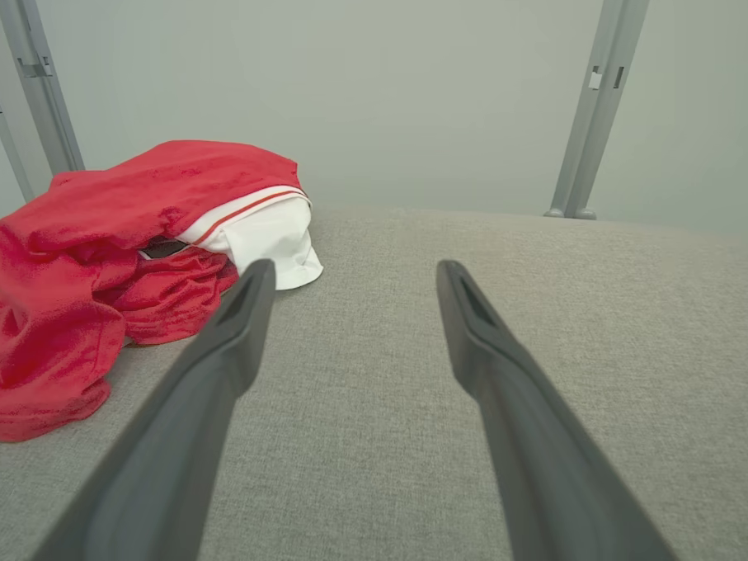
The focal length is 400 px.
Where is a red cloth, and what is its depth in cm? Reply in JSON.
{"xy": [86, 295], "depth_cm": 22.5}
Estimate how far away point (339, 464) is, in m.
0.201
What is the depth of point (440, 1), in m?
0.603
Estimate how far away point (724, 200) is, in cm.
75.5
